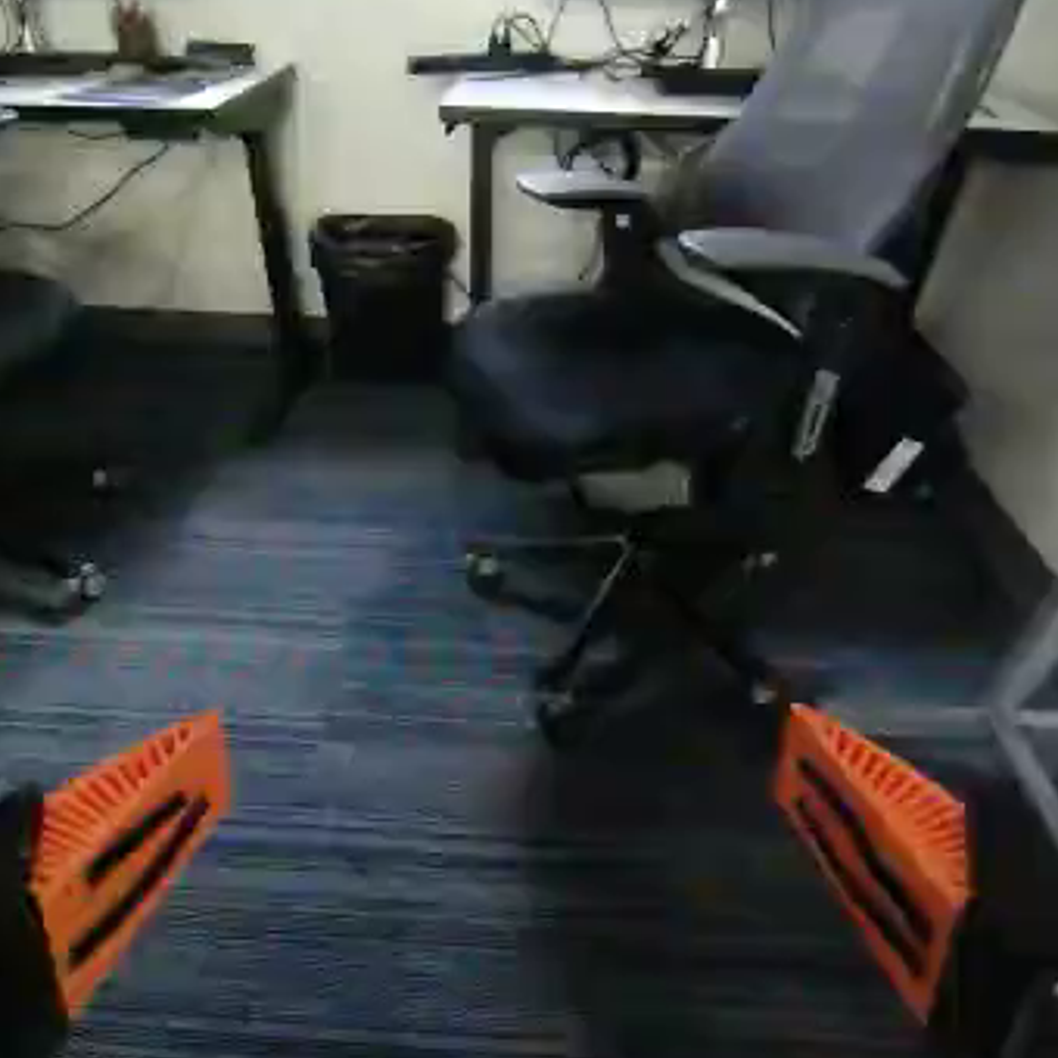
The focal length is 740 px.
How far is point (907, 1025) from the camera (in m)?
0.895
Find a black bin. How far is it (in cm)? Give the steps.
Pixel: (381, 262)
Endpoints: (384, 216), (384, 381)
Span in pixels = 381 - 216 = 165 px
Actual span ≈ 43.9 cm
Depth = focal length · actual span / span in pixels = 740 · 43.9 / 165 = 196.9 cm
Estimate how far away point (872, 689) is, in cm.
130.7
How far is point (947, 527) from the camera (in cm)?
167.3
